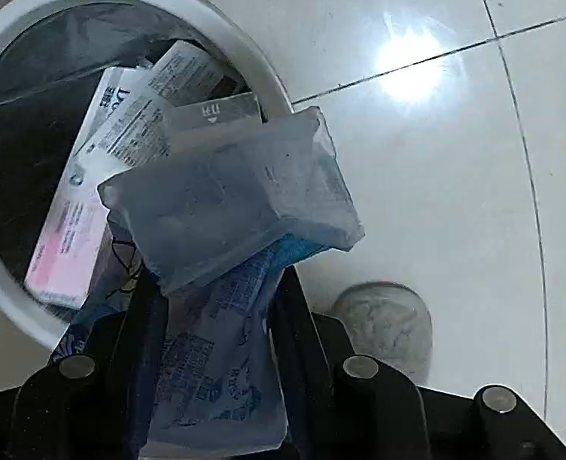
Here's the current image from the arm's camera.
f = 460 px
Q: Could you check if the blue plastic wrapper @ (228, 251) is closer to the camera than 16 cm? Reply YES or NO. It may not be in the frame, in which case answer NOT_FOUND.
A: YES
